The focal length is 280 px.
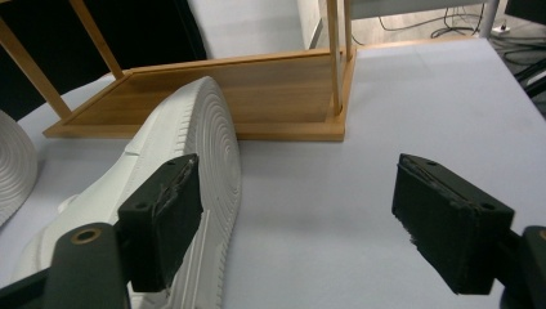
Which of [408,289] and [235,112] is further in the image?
[235,112]

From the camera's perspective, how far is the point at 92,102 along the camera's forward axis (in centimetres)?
48.8

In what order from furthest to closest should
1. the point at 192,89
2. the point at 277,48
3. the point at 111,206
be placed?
the point at 277,48, the point at 192,89, the point at 111,206

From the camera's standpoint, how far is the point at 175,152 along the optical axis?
0.162 metres

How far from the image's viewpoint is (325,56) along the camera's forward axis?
440 mm

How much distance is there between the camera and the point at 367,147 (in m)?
0.272

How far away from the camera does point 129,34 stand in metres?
1.504

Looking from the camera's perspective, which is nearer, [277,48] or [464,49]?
[464,49]

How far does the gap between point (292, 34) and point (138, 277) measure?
6.412 ft

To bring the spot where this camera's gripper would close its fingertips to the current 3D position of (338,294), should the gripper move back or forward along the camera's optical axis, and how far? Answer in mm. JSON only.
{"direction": "forward", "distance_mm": 67}

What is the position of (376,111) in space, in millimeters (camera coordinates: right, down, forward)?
(116, -48, 312)

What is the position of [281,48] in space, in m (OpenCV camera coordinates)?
(0.061, -0.721, 1.903)

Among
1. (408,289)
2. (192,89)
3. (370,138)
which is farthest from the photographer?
(370,138)

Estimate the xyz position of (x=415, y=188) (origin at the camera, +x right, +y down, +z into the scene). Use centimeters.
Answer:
(4.4, 1.1, 8.5)

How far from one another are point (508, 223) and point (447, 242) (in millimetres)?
14

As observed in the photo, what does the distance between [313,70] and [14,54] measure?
1.409ft

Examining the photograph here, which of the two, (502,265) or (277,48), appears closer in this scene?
(502,265)

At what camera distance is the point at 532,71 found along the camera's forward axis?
4.541 feet

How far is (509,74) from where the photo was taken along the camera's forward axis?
317mm

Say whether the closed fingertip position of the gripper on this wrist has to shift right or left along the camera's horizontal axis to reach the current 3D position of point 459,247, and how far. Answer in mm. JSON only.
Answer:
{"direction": "right", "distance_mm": 37}

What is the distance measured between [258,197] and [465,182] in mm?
191

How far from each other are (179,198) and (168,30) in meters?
1.746

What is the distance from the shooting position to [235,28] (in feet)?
6.133

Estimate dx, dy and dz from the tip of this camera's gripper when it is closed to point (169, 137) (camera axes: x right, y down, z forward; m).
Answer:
(-0.071, -0.017, 0.058)

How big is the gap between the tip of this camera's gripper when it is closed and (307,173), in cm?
15.4

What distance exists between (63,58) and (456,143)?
1.512m

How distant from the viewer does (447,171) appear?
0.276 ft
